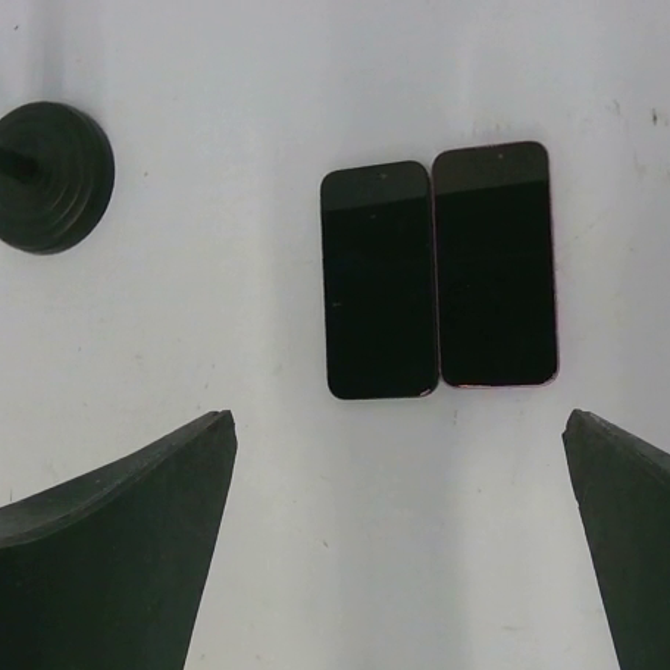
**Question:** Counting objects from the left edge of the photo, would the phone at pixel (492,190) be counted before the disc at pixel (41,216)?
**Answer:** No

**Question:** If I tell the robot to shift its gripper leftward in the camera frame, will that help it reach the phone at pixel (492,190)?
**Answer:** No

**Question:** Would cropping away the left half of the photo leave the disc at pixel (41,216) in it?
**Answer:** No

